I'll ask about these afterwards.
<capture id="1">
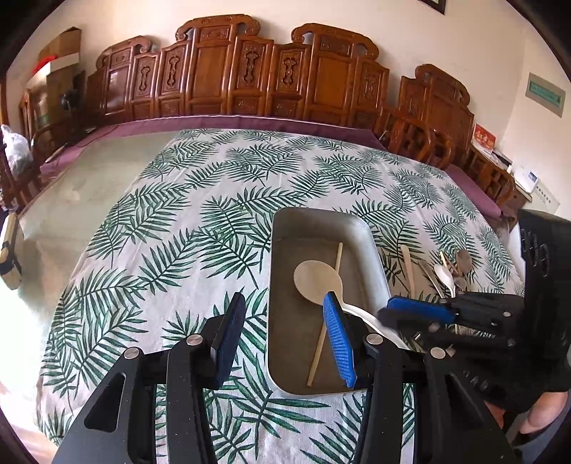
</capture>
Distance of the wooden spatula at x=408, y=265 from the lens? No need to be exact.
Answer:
around 292 millimetres
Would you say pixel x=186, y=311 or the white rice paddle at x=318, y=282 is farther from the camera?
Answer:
the white rice paddle at x=318, y=282
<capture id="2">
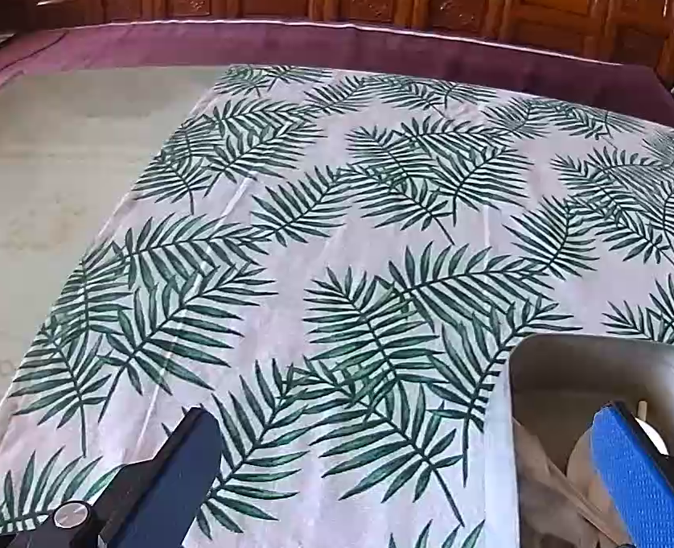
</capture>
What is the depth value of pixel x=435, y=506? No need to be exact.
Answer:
around 223 millimetres
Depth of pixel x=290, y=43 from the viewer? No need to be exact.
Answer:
around 964 millimetres
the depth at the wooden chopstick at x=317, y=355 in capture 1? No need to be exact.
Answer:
around 199 millimetres
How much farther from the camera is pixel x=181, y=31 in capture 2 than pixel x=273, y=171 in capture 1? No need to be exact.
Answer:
624 millimetres
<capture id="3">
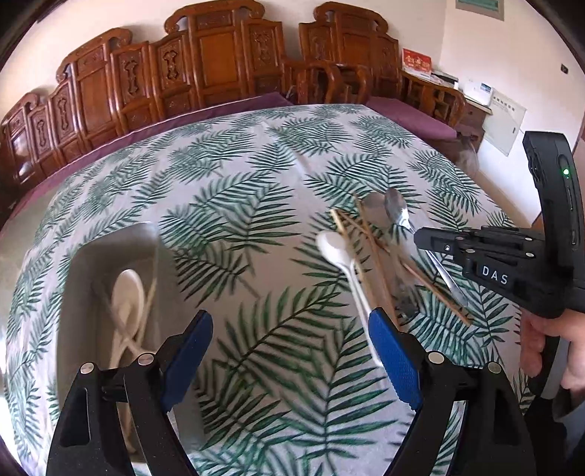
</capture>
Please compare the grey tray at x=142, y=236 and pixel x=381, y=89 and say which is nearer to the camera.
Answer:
the grey tray at x=142, y=236
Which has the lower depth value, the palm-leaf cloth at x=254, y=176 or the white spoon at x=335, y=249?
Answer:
the white spoon
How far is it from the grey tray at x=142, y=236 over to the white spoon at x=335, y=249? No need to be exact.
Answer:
around 192 millimetres
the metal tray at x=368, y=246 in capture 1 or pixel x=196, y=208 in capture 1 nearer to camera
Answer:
the metal tray at x=368, y=246 in capture 1
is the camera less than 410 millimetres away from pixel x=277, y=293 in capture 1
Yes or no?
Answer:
yes
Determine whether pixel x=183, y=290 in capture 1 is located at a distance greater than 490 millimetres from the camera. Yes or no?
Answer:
no
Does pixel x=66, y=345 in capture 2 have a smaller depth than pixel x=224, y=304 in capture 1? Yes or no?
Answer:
no
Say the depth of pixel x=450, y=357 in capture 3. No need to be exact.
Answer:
around 154 millimetres
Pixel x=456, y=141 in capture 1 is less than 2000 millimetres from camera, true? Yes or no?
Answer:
yes
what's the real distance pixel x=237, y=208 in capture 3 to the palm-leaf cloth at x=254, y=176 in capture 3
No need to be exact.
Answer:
around 76 millimetres
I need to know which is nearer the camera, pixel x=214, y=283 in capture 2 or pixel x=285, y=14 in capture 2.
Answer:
pixel x=214, y=283 in capture 2
